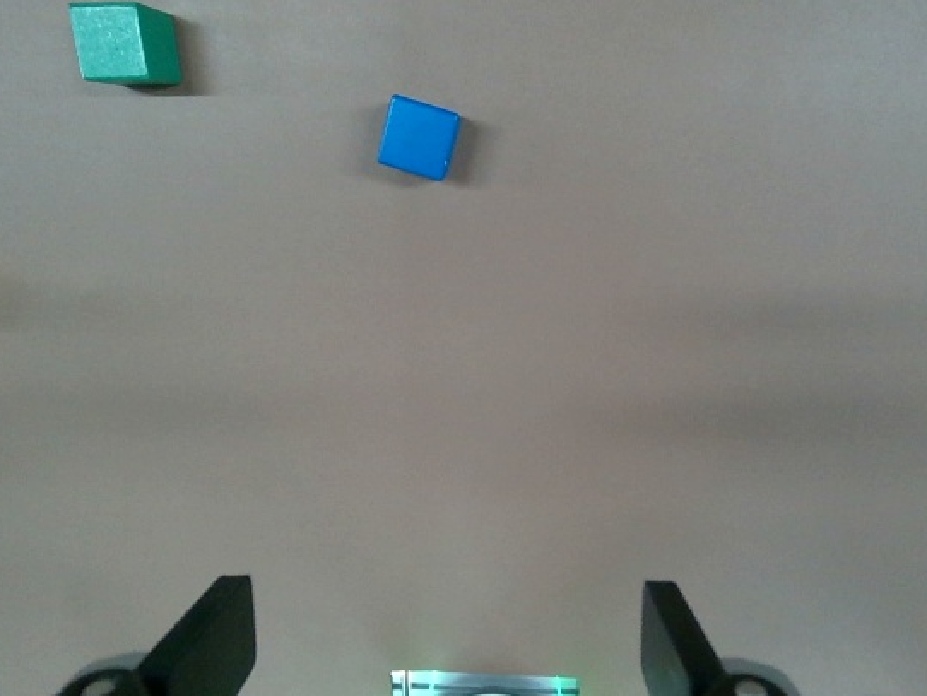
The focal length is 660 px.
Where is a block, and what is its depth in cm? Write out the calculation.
Position in the image: (127, 47)
Opposite edges: (125, 2), (125, 84)
Apparent span = 84 - 2 = 82 px
Physical span: about 5.3 cm
Distance = focal length * physical span / apparent span = 660 * 5.3 / 82 = 42.7 cm
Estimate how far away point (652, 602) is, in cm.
14.0
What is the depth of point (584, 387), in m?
0.585
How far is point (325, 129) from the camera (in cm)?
52.2
